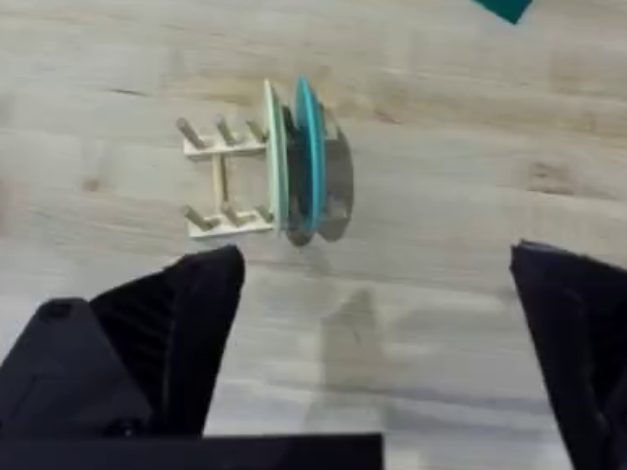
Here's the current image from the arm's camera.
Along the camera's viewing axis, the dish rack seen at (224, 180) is 19.7 inches out.
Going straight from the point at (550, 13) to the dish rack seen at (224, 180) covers 12.8 inches.
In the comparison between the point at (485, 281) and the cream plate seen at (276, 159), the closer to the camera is the cream plate seen at (276, 159).
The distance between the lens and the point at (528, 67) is 19.9 inches.
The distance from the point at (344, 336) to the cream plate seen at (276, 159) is 6.5 inches.
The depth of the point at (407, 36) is 20.4 inches.
